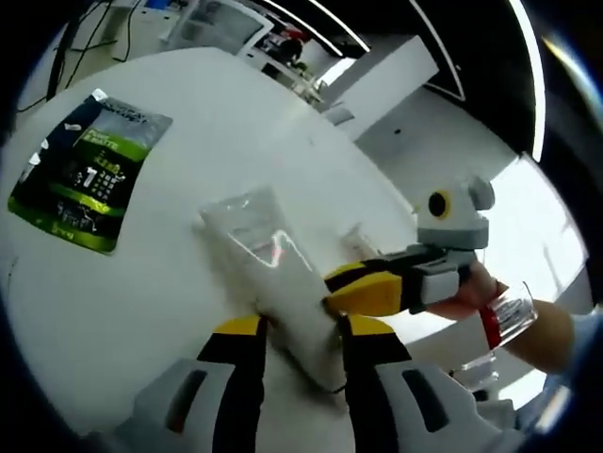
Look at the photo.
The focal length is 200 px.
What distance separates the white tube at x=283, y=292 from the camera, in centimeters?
12cm.
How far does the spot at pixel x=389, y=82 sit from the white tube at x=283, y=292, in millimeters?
3152mm.
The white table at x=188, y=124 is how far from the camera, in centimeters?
18cm.
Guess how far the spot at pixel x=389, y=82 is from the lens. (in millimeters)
2132mm.
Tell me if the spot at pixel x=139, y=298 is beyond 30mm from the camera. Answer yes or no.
Yes.
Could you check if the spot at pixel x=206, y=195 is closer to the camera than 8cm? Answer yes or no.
No.
